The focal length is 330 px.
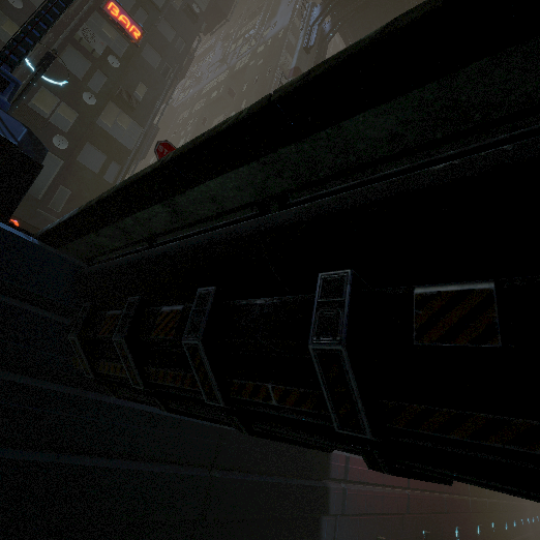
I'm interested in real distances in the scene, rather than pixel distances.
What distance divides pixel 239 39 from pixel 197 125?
14552mm

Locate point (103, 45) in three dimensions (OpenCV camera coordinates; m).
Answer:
(-8.61, -11.62, 16.21)

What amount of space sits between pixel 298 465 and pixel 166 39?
1017 inches

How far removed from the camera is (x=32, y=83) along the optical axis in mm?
9393

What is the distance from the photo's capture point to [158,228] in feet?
13.8

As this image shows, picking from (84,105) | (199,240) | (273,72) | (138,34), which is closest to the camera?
(199,240)

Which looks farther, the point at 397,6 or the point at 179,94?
the point at 179,94

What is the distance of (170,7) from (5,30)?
40.0 ft

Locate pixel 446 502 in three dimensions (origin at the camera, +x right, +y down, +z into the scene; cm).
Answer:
(952, 1262, 1910)

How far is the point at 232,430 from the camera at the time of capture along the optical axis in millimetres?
7585

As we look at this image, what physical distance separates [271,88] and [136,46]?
12671mm

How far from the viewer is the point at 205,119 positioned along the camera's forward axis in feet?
120

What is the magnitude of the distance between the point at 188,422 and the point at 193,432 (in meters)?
0.26

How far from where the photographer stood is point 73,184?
16.1 meters

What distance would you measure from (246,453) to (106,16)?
855 inches

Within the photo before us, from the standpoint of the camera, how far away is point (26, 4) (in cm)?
1516

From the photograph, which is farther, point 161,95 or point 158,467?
point 161,95

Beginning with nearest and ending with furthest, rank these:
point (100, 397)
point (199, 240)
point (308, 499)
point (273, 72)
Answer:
point (199, 240), point (100, 397), point (308, 499), point (273, 72)

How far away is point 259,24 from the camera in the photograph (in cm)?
3562

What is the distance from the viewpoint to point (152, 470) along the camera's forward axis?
6.01m

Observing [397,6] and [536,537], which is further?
[536,537]

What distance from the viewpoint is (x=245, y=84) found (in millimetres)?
31986

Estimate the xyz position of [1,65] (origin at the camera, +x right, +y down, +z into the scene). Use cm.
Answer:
(-491, -373, 563)
